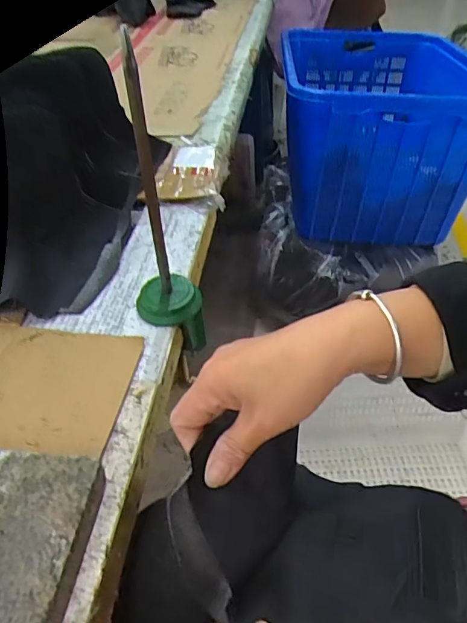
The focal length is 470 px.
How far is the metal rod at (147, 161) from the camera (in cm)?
38.0
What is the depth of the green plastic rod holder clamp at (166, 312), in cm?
46.8
